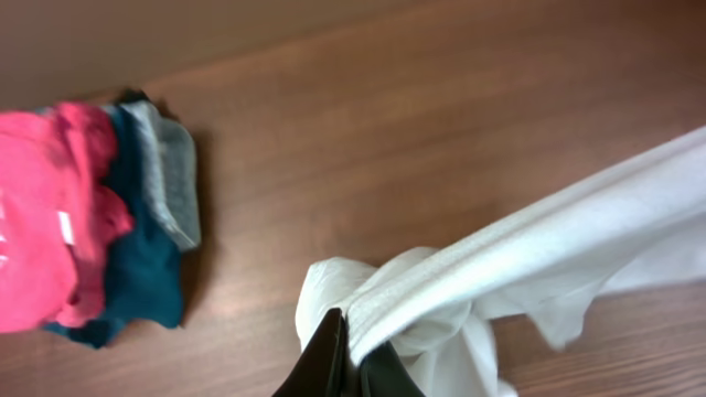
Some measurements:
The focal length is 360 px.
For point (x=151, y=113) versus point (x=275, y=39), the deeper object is point (x=275, y=39).
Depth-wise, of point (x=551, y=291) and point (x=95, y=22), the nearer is point (x=551, y=291).
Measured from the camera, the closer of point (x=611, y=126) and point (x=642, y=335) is point (x=642, y=335).
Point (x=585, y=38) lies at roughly forty-nine centimetres from the camera.
